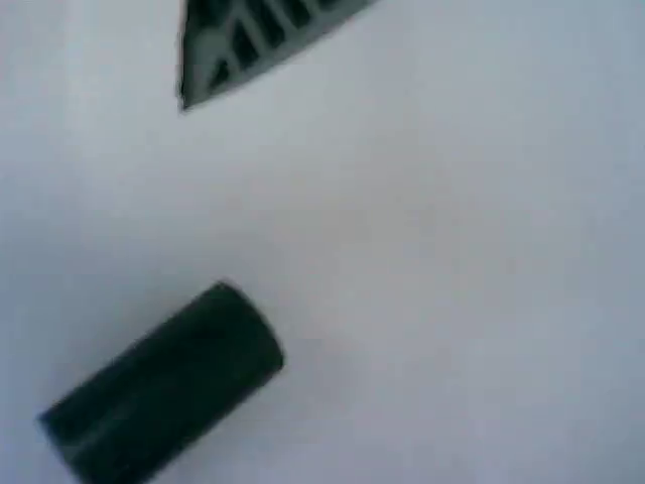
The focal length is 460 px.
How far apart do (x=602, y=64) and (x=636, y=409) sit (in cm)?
13.3

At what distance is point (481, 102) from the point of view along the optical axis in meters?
0.178

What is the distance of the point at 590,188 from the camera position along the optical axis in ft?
0.568

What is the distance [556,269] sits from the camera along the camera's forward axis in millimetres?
179

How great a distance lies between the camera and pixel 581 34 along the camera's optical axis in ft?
0.551

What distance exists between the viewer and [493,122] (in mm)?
178

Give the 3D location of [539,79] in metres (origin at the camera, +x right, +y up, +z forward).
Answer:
(0.084, 0.058, 0.173)

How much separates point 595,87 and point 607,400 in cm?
12.1

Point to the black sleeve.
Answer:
(166,404)

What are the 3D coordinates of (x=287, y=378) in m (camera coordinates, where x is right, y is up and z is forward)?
(-0.013, -0.066, 0.210)

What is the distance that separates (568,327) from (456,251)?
5.2 centimetres

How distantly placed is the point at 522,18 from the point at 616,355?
134mm

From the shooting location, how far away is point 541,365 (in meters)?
0.184

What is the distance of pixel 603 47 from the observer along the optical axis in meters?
0.167

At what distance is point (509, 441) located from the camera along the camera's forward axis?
0.191 m
